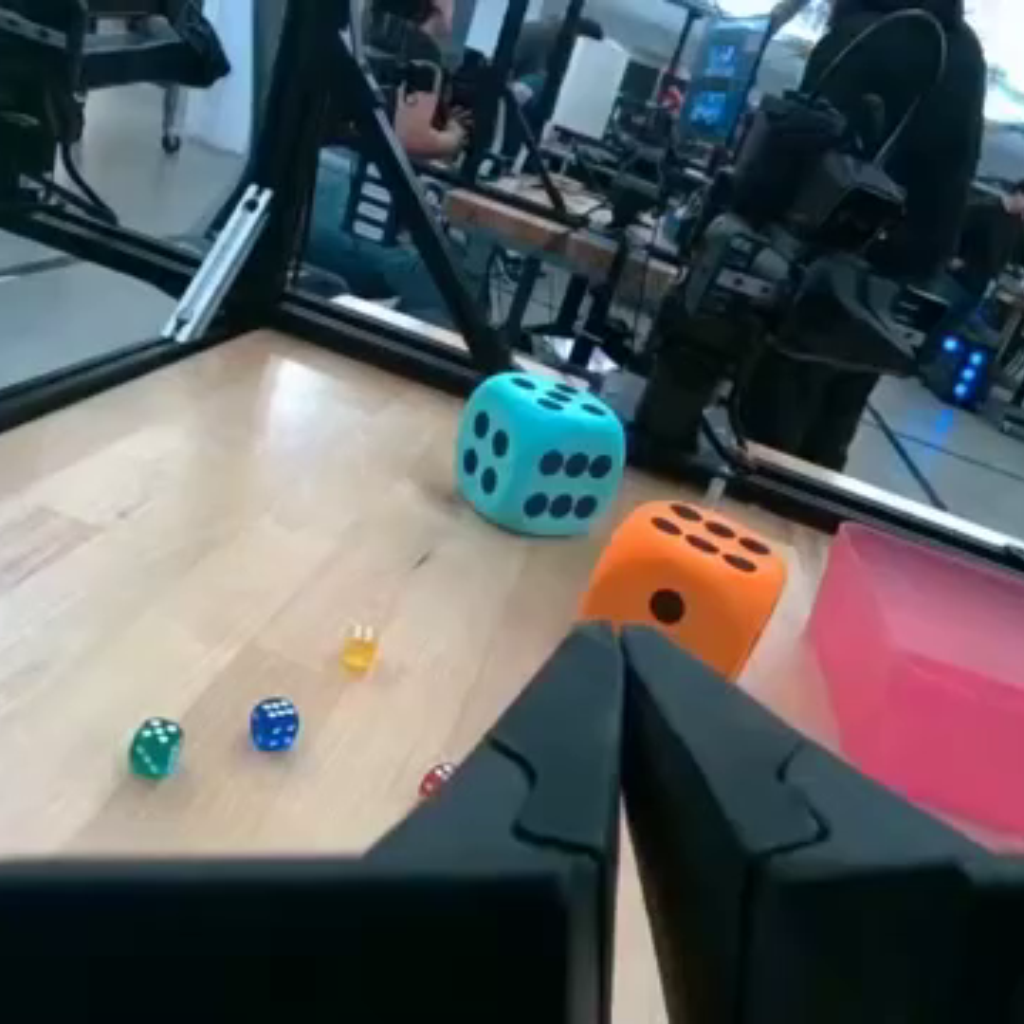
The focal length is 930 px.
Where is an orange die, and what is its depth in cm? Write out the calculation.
Pixel: (686, 581)
Opposite edges: (606, 548), (769, 615)
Apparent size = √((769 − 606)² + (615 − 548)²) = 176 px
Physical size ≈ 8.1 cm
Depth = focal length × physical size / apparent size = 930 × 8.1 / 176 = 42.8 cm
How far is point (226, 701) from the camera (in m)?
0.36
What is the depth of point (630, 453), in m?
0.75
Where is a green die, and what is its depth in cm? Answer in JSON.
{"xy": [155, 752], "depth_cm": 31.1}
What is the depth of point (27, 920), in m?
0.04
